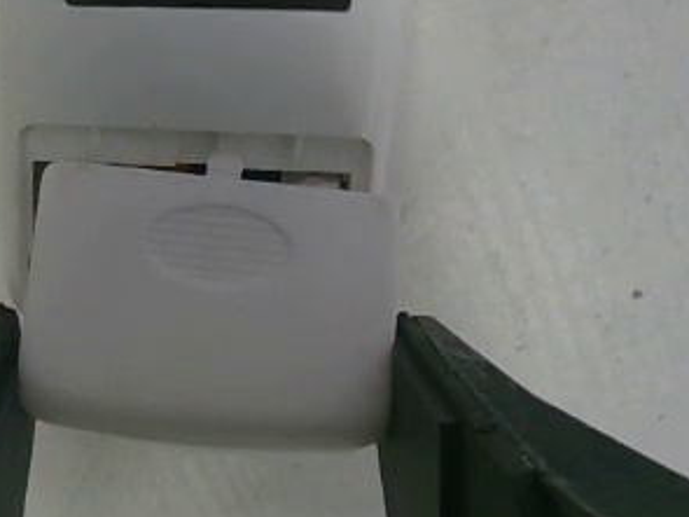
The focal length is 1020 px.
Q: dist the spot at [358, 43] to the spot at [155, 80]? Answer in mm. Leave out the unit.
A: 27
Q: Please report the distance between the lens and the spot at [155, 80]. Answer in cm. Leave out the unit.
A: 13.2
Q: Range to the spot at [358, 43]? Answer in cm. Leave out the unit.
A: 13.5
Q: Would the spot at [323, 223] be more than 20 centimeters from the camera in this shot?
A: No.
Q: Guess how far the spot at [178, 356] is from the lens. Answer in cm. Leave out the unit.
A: 13.0
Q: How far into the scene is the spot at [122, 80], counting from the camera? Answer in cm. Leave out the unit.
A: 13.1
